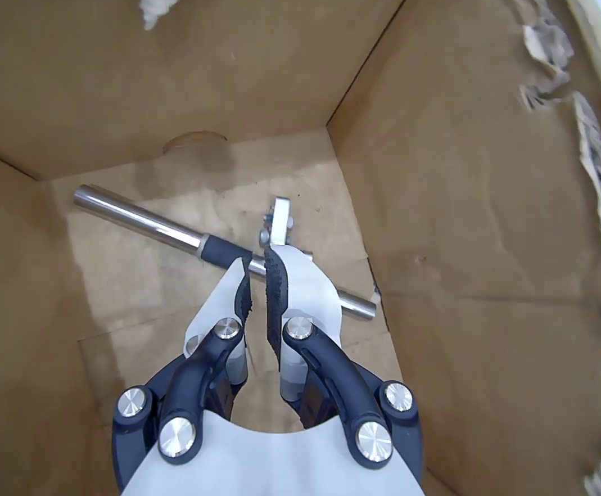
What's the straight distance from the metal rod at (138, 219) over to the point at (302, 203)?
~11.7cm

Need depth of the metal rod at (138, 219) from the camera.
17.7cm or so.

How much further from the lens than the point at (441, 296) is the point at (119, 238)?
It's 2.6cm deeper.

Please report the distance between the lens and the point at (270, 226).
Estimated at 19.3cm.

Say whether the point at (492, 256) sits closer to the lens than the point at (221, 206) does. Return a boolean.
true

